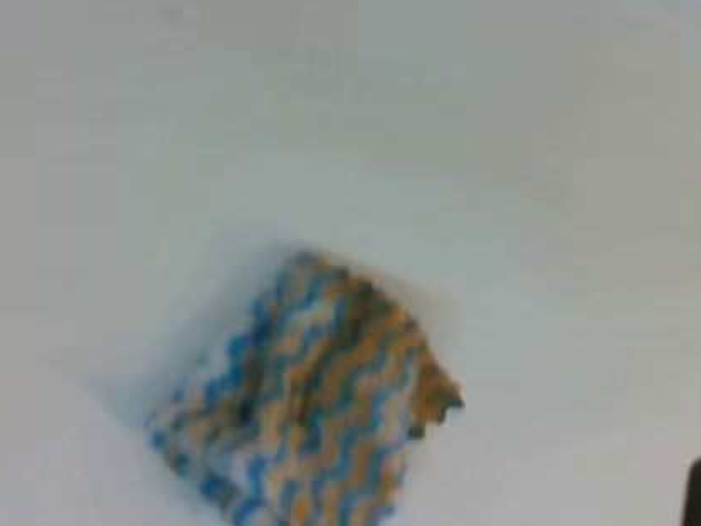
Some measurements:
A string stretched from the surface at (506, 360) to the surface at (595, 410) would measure 4.1 cm.
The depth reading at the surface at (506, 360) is 34.9 cm.
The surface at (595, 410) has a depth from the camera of 34.5 cm.
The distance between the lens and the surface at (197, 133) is 37.0 cm.
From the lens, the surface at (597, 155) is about 37.7 cm away.
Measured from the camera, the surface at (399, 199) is 36.6 cm away.
